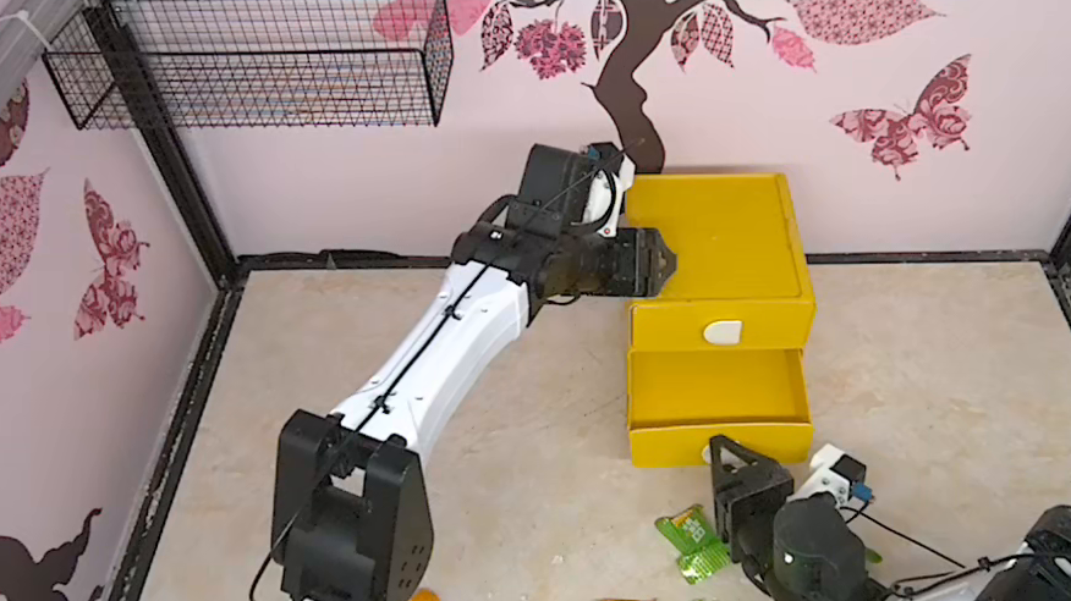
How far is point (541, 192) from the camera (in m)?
0.745
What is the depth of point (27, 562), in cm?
87.1
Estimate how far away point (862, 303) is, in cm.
118.8
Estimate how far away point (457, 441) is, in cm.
105.8
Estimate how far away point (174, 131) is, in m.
1.101
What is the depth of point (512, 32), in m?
1.042
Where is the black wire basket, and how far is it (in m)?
(122, 56), 0.997 m
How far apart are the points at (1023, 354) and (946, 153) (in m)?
0.280
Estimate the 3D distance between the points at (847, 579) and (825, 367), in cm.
45.8
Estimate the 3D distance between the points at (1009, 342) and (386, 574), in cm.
90.4
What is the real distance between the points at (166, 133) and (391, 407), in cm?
69.5
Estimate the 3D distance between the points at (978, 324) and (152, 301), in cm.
104.5
